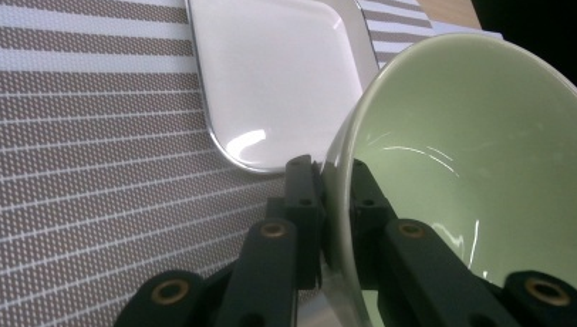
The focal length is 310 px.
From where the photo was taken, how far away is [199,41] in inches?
7.70

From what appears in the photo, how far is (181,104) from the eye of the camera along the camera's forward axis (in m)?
0.180

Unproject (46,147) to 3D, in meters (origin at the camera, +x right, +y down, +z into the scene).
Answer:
(-0.112, -0.008, 0.144)

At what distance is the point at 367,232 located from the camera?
0.250 feet

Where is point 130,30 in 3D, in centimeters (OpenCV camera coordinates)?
(-9.0, -7.6, 17.5)

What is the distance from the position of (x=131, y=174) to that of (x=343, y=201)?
0.123 m

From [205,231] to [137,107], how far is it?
0.077 m

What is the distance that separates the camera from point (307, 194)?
84 mm

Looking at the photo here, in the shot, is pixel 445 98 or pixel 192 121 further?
pixel 192 121

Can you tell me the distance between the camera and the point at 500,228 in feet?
0.524

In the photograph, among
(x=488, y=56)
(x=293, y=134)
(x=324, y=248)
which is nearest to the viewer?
(x=324, y=248)

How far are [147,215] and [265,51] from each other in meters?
0.135

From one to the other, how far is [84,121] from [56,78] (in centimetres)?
2.4

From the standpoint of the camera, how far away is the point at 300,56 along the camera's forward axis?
237mm

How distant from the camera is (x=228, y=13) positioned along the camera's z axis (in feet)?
0.694

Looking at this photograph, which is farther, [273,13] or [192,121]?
[273,13]

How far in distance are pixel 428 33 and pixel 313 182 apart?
1.106 ft

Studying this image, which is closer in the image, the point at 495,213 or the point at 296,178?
the point at 296,178

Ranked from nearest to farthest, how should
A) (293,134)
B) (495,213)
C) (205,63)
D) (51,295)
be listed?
(51,295) → (495,213) → (205,63) → (293,134)

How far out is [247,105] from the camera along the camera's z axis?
200 millimetres

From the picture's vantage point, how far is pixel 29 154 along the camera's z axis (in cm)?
14.0

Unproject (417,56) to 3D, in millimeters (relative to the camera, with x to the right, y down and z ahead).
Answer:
(42, -35, 99)

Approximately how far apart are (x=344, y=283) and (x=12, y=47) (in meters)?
0.181
